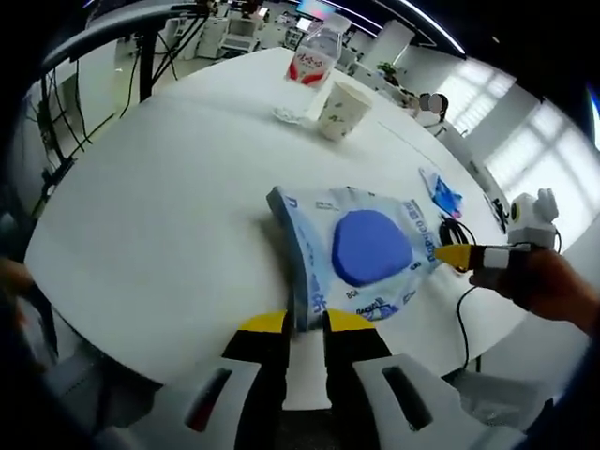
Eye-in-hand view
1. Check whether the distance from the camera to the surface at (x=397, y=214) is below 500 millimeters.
Yep.
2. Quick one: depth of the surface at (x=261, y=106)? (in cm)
26.4 centimeters.
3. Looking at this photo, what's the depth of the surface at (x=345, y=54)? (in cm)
214.0 centimeters.
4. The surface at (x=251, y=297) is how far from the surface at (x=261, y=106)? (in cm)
27.2 centimeters.
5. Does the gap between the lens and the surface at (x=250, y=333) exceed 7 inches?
Nope.
